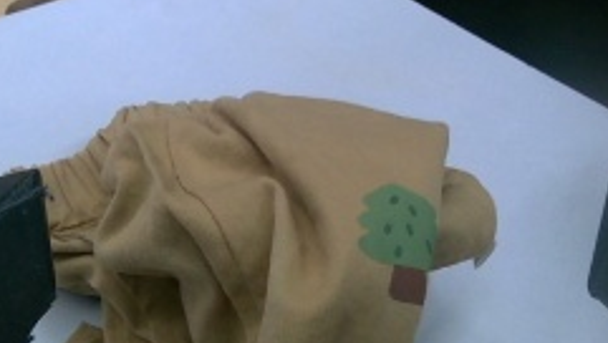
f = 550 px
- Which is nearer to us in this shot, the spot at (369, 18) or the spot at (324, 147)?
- The spot at (324, 147)
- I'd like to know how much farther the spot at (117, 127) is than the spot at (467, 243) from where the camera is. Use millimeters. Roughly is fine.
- About 41 mm
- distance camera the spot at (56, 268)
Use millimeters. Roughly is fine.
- About 191 mm
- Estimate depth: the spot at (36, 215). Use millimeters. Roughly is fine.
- About 80 mm
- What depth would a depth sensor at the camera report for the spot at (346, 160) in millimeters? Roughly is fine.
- About 150 mm
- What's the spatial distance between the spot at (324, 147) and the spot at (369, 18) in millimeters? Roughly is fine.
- About 299 mm
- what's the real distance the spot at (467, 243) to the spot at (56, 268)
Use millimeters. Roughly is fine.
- About 145 mm
